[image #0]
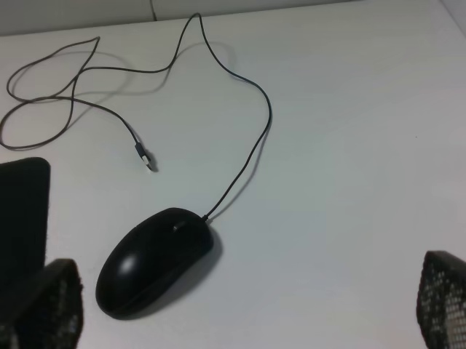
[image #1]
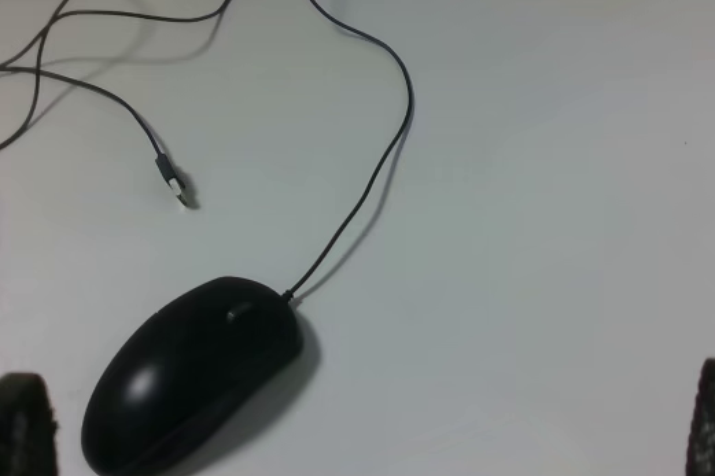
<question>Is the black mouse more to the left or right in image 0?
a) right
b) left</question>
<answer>b</answer>
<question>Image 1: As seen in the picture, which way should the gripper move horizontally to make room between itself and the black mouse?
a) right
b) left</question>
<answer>a</answer>
